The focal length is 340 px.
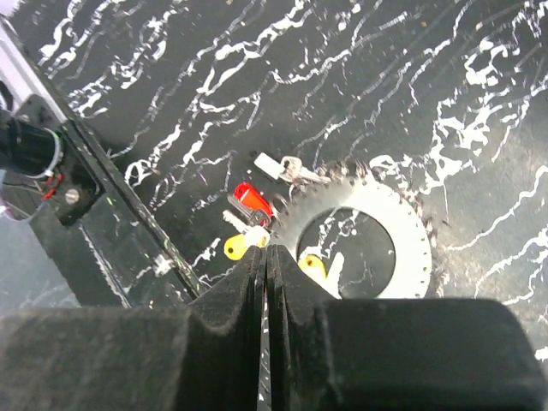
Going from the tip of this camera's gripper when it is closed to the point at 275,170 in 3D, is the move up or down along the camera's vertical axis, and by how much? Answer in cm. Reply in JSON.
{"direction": "up", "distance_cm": 5.4}

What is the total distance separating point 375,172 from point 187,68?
245 mm

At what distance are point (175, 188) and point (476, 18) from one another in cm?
33.1

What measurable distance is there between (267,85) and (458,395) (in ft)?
1.16

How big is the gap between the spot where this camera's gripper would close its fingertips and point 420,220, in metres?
0.19

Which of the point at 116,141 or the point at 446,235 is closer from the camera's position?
the point at 446,235

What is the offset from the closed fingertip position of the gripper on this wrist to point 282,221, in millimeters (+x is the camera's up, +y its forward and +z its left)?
(5, 173, -16)

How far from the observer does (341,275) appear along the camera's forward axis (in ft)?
0.98

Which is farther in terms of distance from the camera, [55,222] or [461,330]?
[55,222]

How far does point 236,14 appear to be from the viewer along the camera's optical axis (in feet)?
1.24

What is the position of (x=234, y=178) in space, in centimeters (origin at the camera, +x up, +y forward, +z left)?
(3.1, 34.7, 4.2)

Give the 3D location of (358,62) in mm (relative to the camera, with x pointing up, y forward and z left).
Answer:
(142, 324, -81)

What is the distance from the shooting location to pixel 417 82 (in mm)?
304

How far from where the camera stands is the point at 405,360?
0.101 ft

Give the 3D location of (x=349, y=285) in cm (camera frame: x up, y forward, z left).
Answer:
(-6.8, 29.6, -6.6)

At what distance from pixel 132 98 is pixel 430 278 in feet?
1.25

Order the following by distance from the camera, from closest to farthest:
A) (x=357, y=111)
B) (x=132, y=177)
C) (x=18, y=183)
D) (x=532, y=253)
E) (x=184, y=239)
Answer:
(x=532, y=253) < (x=357, y=111) < (x=184, y=239) < (x=132, y=177) < (x=18, y=183)

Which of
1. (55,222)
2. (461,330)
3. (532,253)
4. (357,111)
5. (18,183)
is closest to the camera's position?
(461,330)

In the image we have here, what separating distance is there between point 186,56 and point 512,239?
1.233 feet

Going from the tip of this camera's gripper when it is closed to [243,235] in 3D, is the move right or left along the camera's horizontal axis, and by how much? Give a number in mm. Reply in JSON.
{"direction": "left", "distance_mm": 22}

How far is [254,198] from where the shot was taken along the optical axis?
0.33 meters

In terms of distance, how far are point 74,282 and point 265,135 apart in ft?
0.92

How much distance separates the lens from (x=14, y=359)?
0.097 feet

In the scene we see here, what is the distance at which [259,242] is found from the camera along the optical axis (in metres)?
0.33

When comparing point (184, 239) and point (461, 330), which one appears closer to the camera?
point (461, 330)

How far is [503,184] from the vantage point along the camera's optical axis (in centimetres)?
27.1

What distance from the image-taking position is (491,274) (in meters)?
0.26
